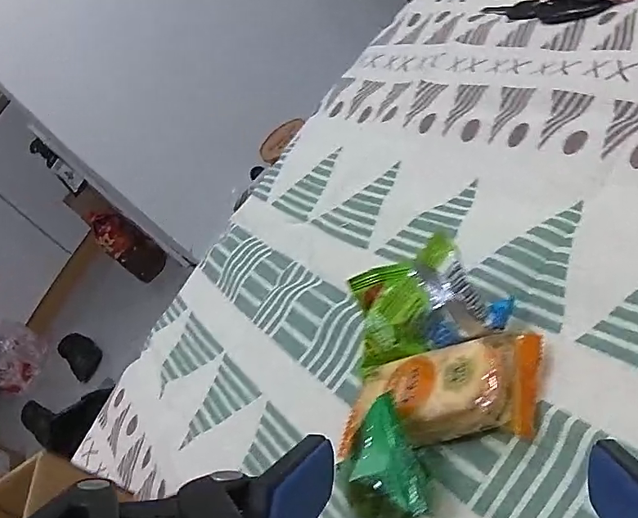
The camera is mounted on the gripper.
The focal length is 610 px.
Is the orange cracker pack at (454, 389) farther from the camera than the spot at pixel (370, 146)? no
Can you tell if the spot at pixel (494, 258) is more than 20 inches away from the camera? no
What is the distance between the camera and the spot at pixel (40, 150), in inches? 63.3 inches
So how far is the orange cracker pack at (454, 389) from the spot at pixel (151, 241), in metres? 1.756 metres
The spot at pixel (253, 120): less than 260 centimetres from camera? yes
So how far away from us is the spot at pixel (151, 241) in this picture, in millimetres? 1893 millimetres
